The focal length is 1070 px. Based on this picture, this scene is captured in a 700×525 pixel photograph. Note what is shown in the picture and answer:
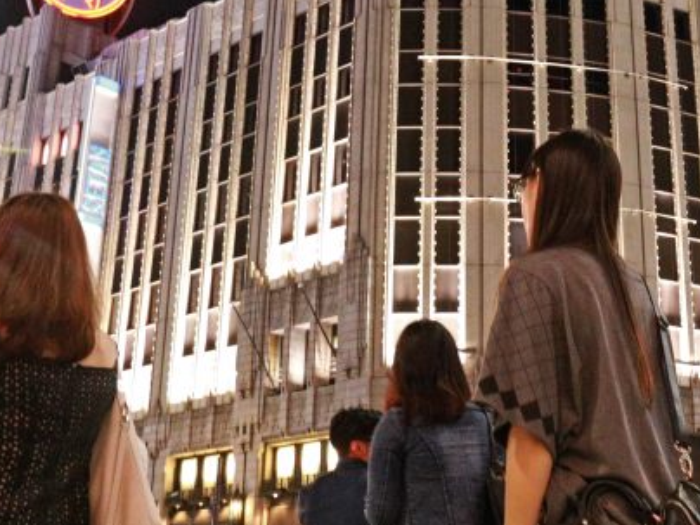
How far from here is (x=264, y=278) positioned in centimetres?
3863

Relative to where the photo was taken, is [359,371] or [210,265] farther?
[210,265]

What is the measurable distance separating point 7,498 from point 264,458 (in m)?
35.2

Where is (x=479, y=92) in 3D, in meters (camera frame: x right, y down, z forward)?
(4.47, -5.90, 36.69)

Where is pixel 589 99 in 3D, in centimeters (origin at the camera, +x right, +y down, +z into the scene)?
(838, -571, 3653)

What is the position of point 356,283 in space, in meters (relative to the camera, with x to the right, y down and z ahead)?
(0.28, 0.64, 35.38)

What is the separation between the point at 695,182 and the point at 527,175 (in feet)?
117

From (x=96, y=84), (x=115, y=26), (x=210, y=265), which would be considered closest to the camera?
(x=210, y=265)

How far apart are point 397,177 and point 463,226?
285 cm

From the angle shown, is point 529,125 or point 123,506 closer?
point 123,506

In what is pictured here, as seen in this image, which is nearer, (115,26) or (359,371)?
(359,371)

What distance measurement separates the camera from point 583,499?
2.28 m

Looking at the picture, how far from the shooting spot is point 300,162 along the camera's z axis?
3909 cm

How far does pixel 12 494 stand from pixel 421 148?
34.1 m

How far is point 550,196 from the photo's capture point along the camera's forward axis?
2.72 meters

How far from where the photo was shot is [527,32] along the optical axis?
3760 cm

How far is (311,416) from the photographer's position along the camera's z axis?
35966 mm

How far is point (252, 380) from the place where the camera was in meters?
38.3

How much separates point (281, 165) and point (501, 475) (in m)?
36.1

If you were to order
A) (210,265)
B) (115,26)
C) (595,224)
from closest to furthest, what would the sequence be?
(595,224) → (210,265) → (115,26)

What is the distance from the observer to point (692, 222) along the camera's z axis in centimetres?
3597

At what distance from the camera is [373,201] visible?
35.9 meters

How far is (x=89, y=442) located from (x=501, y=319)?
1133 millimetres
